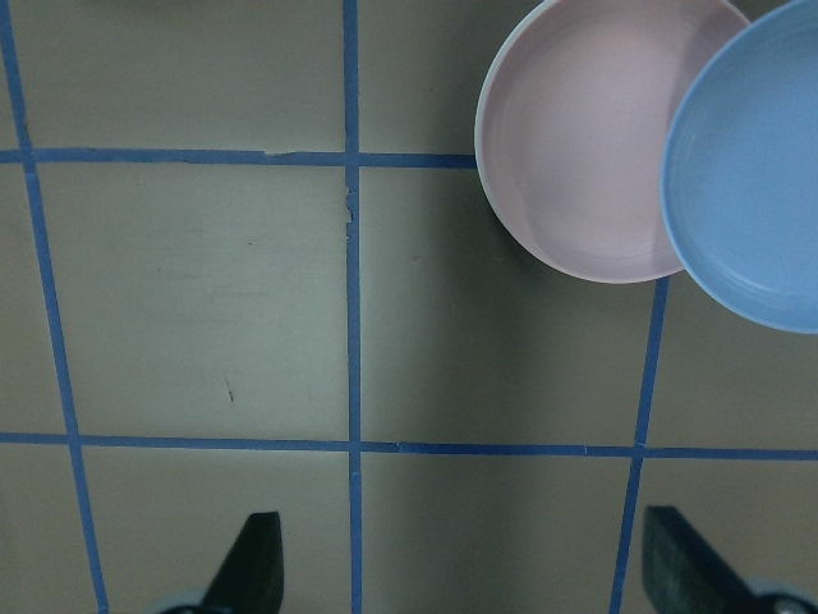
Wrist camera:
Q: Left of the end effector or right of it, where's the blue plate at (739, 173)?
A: right
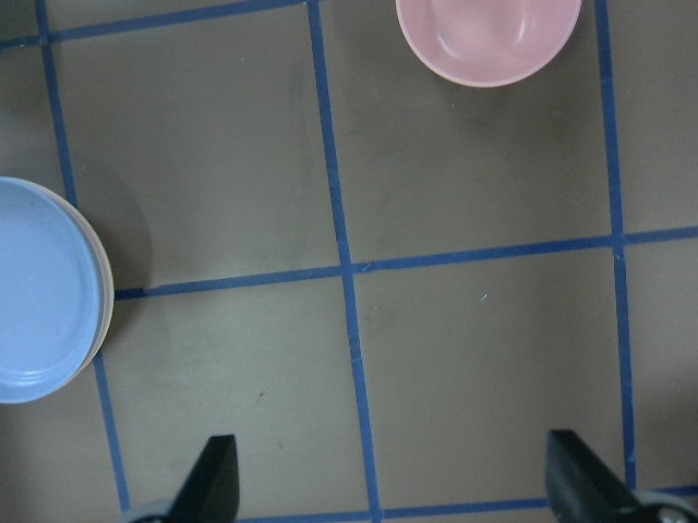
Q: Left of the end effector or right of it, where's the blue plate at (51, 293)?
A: left
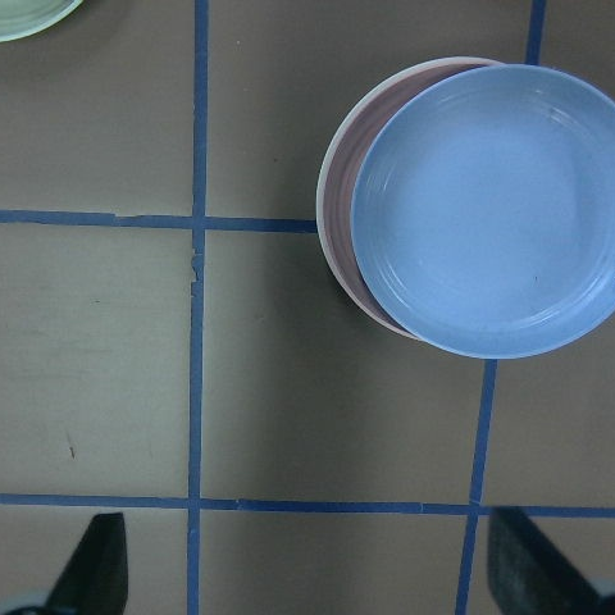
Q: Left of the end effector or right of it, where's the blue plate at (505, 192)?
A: right
